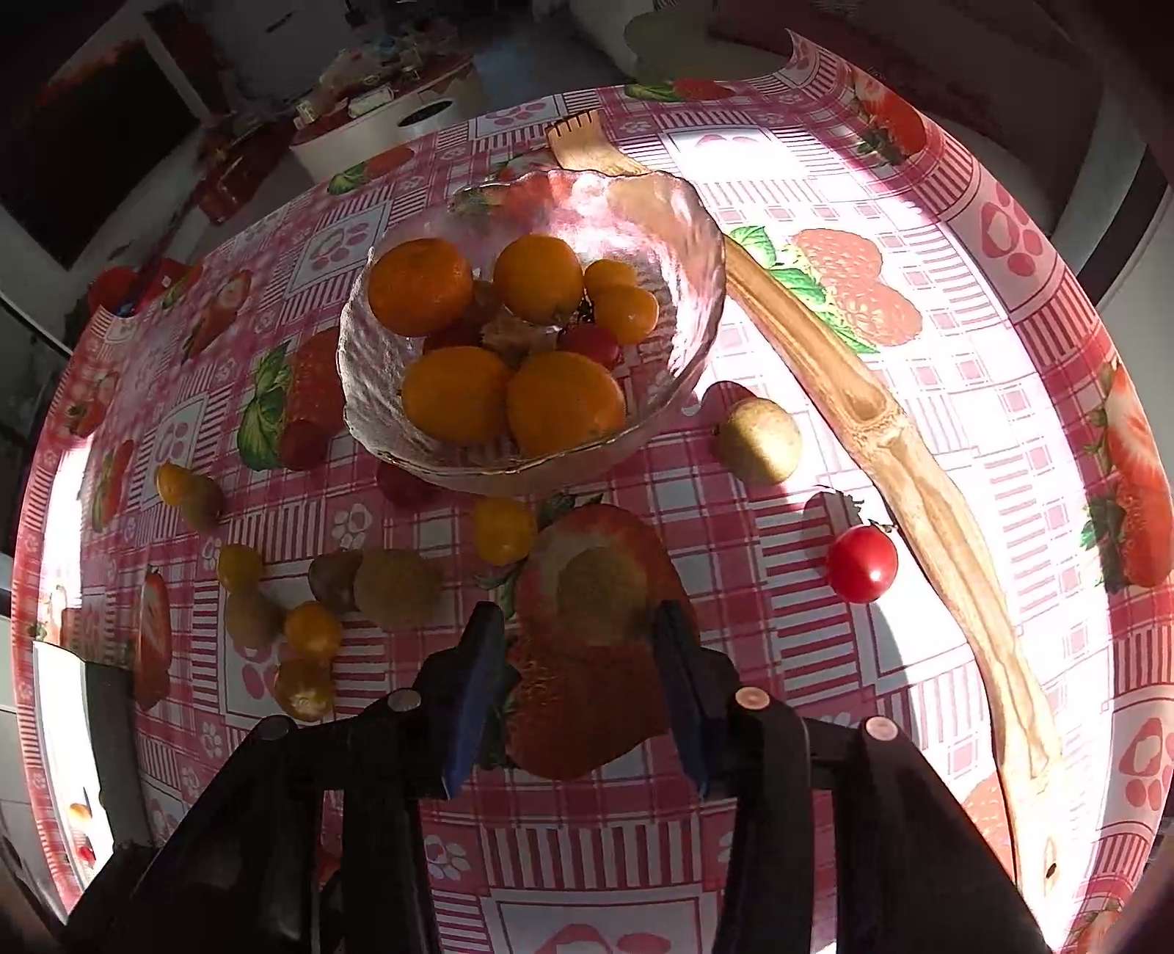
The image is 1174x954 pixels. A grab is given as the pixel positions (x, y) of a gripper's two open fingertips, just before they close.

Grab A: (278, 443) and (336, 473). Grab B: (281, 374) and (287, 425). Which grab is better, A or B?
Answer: A

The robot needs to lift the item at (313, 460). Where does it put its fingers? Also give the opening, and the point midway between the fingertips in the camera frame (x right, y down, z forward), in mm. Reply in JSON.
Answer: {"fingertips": [[268, 476], [354, 418]], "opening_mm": 52, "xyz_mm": [-114, -23, 167]}

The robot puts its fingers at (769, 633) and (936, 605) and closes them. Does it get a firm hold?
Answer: No

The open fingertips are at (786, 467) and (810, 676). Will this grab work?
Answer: No

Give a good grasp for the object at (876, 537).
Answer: [[825, 502], [877, 636]]

